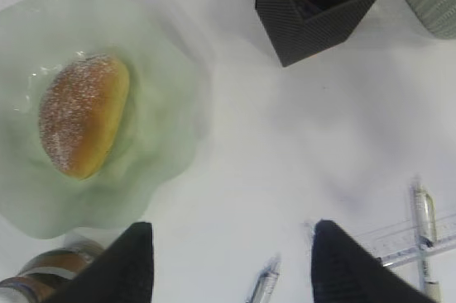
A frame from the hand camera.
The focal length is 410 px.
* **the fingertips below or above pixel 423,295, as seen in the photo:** Above.
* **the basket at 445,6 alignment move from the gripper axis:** Right by 19 centimetres, up by 6 centimetres.
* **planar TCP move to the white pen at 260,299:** Right by 3 centimetres, down by 19 centimetres.
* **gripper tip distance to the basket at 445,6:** 35 centimetres.
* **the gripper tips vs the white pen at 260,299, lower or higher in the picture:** Higher.
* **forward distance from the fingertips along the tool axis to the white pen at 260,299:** 19 centimetres.
